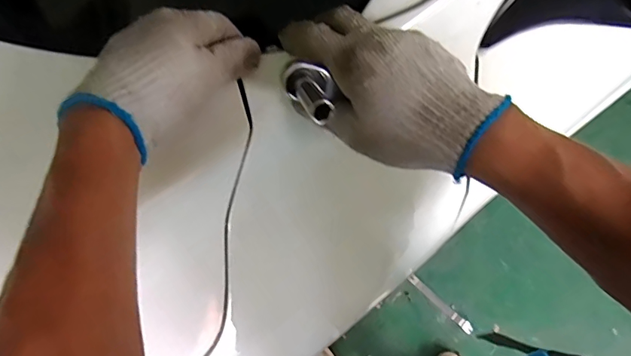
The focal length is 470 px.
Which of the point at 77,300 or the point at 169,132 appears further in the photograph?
the point at 169,132

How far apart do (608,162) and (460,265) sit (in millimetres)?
1114

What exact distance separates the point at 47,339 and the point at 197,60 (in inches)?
7.12

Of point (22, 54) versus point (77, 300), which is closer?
point (77, 300)

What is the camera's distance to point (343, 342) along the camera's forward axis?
1334mm

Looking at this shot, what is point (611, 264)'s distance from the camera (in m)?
0.293

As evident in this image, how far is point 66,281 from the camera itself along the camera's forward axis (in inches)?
8.67

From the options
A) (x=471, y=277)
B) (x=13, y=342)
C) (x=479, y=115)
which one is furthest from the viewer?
(x=471, y=277)

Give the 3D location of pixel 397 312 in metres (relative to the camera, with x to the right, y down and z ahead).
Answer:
(0.242, 0.394, 1.377)

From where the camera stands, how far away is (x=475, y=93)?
11.37 inches

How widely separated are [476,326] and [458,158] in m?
1.210

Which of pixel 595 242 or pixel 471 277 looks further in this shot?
pixel 471 277

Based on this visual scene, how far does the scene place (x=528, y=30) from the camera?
1.332ft

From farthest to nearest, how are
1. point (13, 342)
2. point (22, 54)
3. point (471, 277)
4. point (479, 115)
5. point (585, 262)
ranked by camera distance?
point (471, 277)
point (22, 54)
point (585, 262)
point (479, 115)
point (13, 342)

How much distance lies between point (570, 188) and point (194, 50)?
24.7cm

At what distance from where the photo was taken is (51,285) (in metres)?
0.218

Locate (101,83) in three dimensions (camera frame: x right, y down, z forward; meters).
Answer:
(-0.123, -0.054, 0.270)

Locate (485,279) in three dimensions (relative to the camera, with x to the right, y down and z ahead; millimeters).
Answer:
(477, 285, 1318)

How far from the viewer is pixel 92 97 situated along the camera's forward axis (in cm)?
26.0

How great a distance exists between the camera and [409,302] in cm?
138.2

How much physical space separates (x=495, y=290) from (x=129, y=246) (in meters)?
1.243

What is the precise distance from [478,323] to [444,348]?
11.9cm

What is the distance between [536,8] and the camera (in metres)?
0.394
